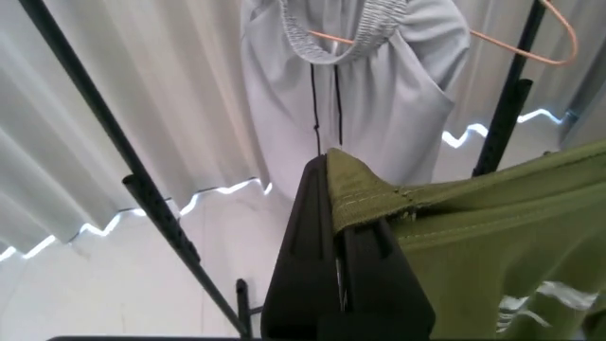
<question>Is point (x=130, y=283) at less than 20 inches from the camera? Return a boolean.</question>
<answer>False</answer>
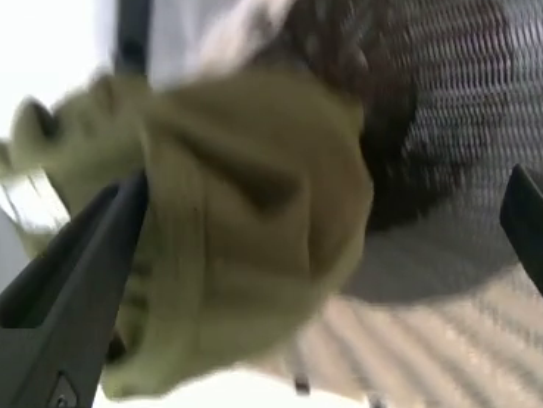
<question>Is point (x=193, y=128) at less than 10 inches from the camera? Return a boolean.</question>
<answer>True</answer>
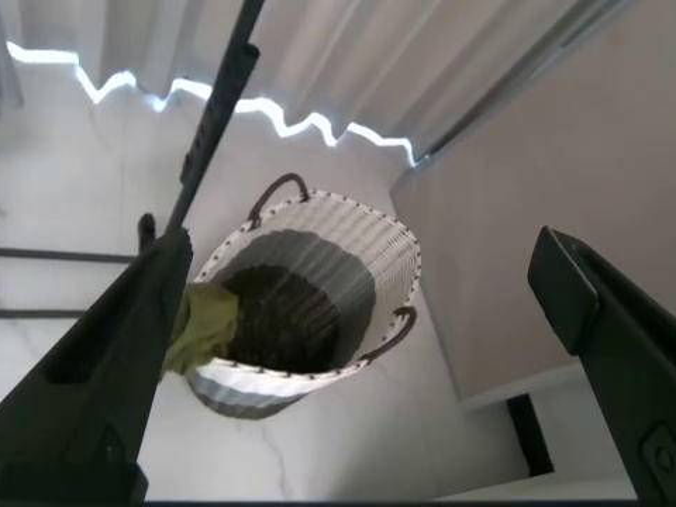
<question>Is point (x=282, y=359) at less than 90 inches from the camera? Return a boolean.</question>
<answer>True</answer>
